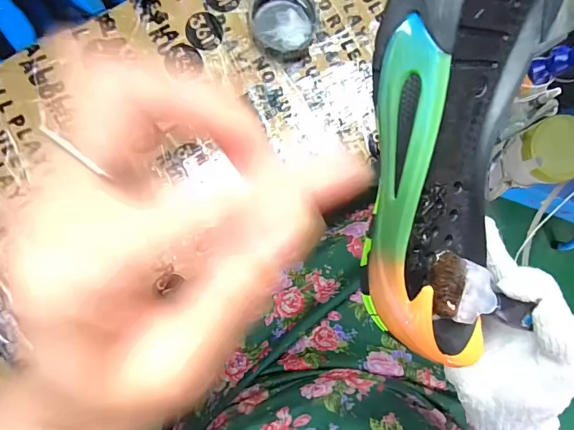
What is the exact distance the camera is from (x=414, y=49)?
15.0 centimetres

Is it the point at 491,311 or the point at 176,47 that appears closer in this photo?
the point at 491,311

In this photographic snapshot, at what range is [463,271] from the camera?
0.643 ft

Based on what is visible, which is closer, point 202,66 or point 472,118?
point 472,118

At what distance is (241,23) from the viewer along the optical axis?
1.233 feet

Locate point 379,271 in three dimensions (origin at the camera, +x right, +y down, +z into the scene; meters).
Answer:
(0.050, 0.030, 0.196)

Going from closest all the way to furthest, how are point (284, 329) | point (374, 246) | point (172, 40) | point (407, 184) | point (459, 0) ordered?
1. point (459, 0)
2. point (407, 184)
3. point (374, 246)
4. point (172, 40)
5. point (284, 329)

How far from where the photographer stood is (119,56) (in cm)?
36.7

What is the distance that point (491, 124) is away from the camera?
0.653 ft

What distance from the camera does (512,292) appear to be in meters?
0.210

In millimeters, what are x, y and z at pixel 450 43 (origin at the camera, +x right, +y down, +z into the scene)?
(62, -64, 143)

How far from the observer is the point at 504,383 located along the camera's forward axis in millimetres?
245

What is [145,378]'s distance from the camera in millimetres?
107

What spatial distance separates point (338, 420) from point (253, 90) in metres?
0.317

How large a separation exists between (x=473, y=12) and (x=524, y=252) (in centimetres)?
36.7

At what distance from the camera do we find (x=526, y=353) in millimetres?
238

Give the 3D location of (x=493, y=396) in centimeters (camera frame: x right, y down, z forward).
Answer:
(14.8, 13.0, 25.2)

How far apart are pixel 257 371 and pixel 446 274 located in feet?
0.879

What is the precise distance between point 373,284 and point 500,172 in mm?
376

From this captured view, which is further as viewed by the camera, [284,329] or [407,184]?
[284,329]

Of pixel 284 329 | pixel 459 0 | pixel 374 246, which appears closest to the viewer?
pixel 459 0

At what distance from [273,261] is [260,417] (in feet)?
1.006

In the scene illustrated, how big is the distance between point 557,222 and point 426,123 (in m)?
1.253
